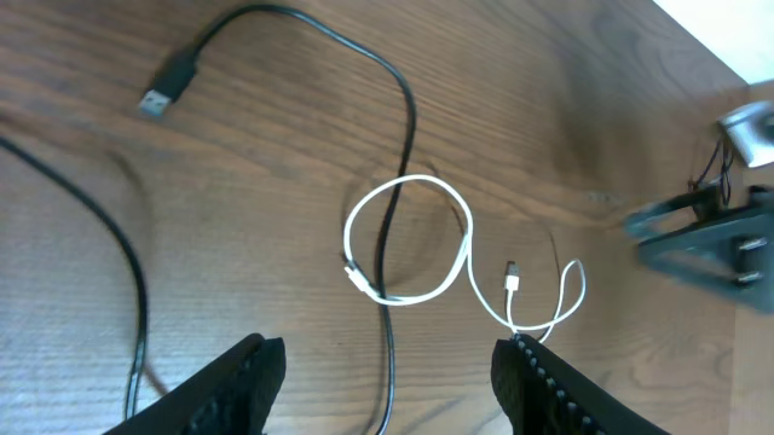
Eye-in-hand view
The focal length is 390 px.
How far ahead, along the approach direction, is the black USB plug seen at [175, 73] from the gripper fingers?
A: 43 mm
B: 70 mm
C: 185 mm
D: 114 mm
C
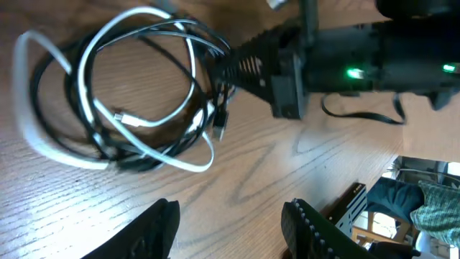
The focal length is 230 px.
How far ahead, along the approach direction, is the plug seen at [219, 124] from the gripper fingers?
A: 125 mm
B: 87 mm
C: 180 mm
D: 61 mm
C
